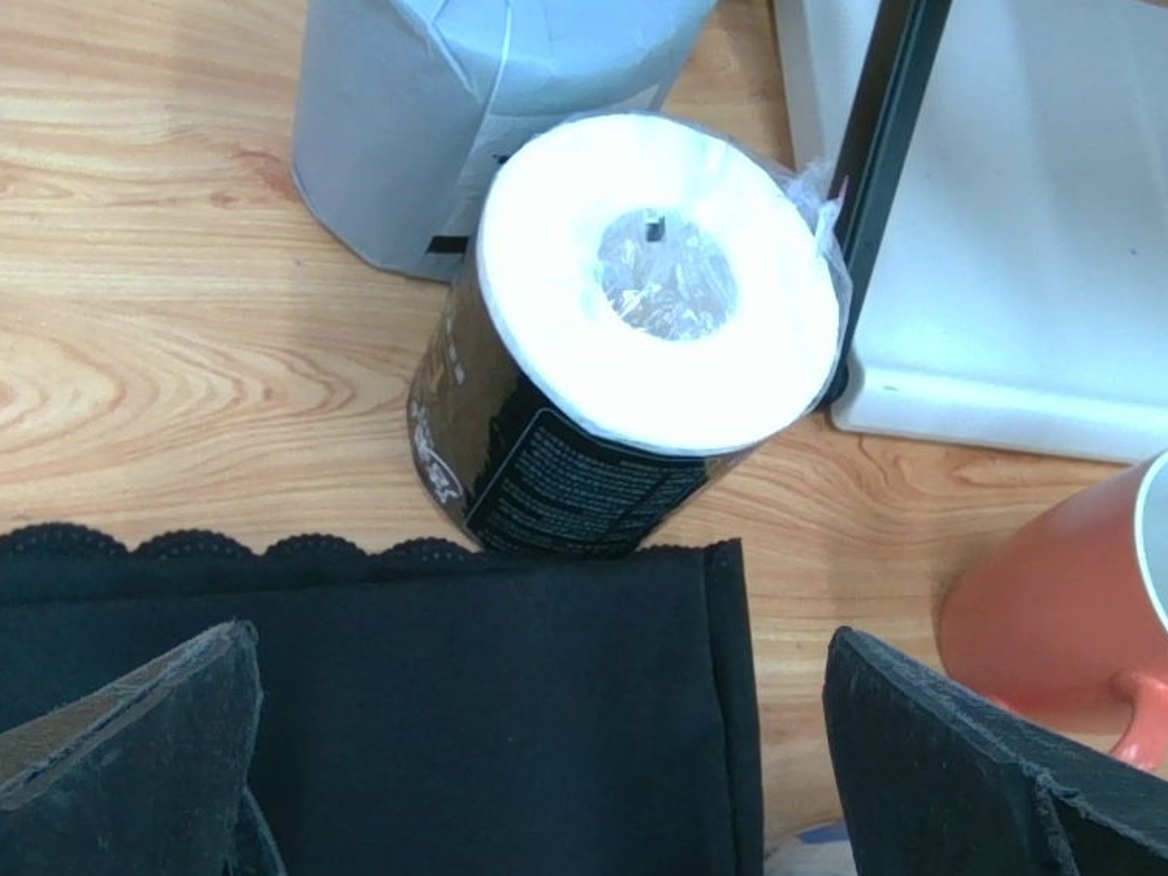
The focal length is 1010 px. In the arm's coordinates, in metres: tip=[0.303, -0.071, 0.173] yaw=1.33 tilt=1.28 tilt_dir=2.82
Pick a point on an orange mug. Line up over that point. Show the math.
Orange mug: at (1148, 612)
Where the gripper would land: (384, 791)
Error right in the picture ≈ 0.197 m
Error up in the picture ≈ 0.048 m
Picture right, in the arm's axes = (cos(yaw), sin(yaw)) = (cos(1.33), sin(1.33)) = (0.238, 0.971)
Picture up, in the arm's axes = (-sin(yaw), cos(yaw)) = (-0.971, 0.238)
Move = error right × picture right + error up × picture up = 0.197 × (0.238, 0.971) + 0.048 × (-0.971, 0.238) = (0.000, 0.203) m
Goal = tip + move = (0.303, -0.071) + (0.000, 0.203) = (0.303, 0.132) m
Distance to move = √(0.000² + 0.203²) = 0.203 m
Lined up before moving (within 0.02 m)? 0.203 ≥ 0.02, so no
